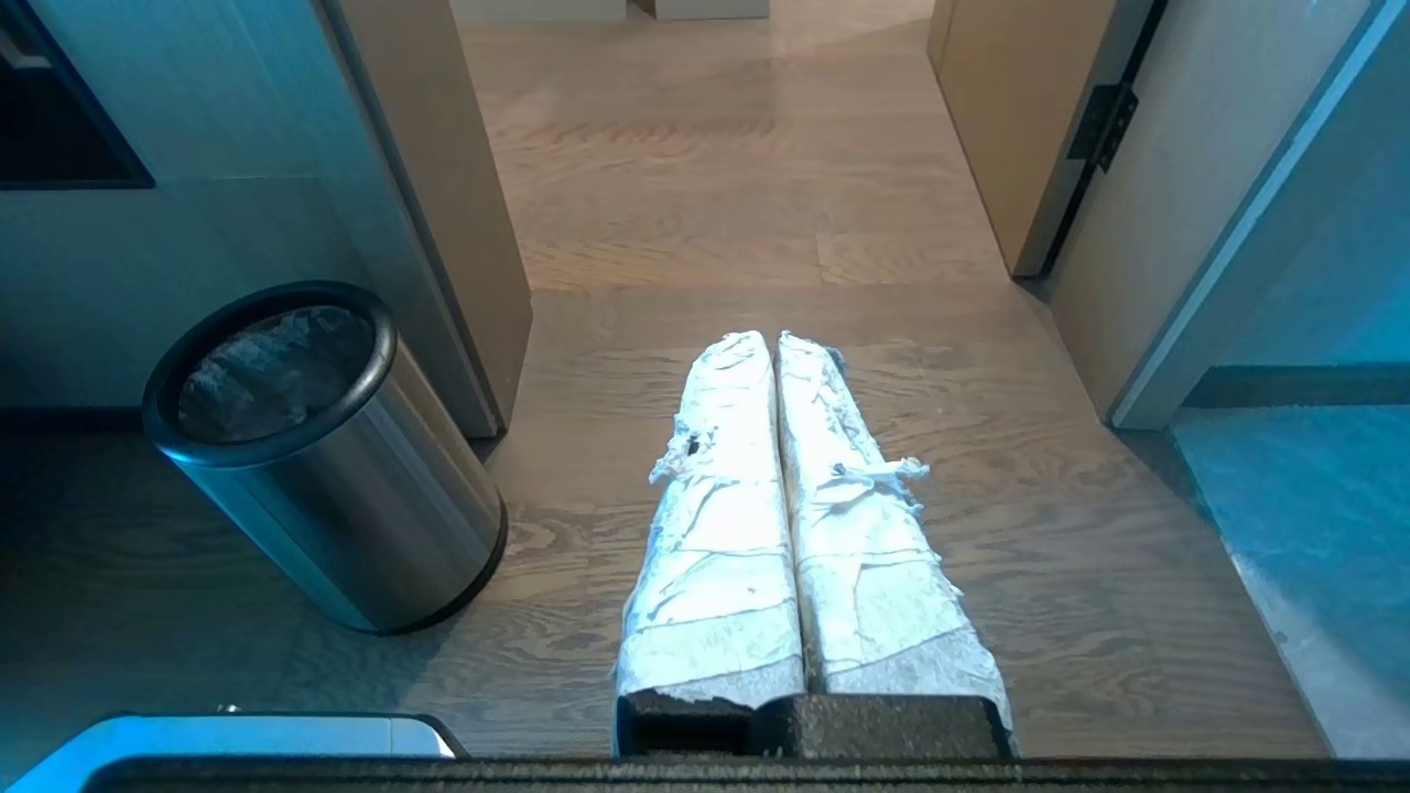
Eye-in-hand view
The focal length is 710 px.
Input: Planning a pinch grasp: is the steel bin at (343, 518) narrower than the 100 mm finger gap? True or false?
Output: false
Input: Need to know how long the steel bin at (343, 518) is before moving on. Use a full sentence.
Output: A ruler laid along the steel bin at (343, 518) would read about 389 mm.
Input: How far away from the viewer does the trash bag at (270, 369) sit? Use a full sentence.
Output: Seen from the camera, the trash bag at (270, 369) lies at a depth of 690 mm.
